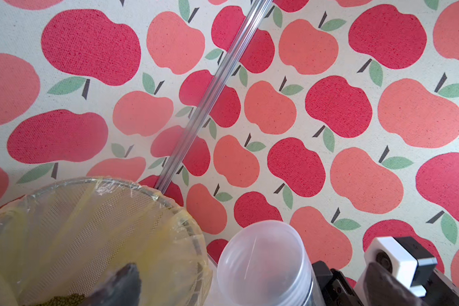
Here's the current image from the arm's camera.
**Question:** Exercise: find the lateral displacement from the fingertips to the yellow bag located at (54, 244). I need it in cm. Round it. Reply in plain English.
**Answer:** To line the gripper up with the yellow bag located at (54, 244), it needs to move 29 centimetres left.

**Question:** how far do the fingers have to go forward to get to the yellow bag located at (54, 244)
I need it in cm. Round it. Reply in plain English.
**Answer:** Ignoring sideways offset, the yellow bag located at (54, 244) is ahead of the fingertips along the approach axis by 17 centimetres.

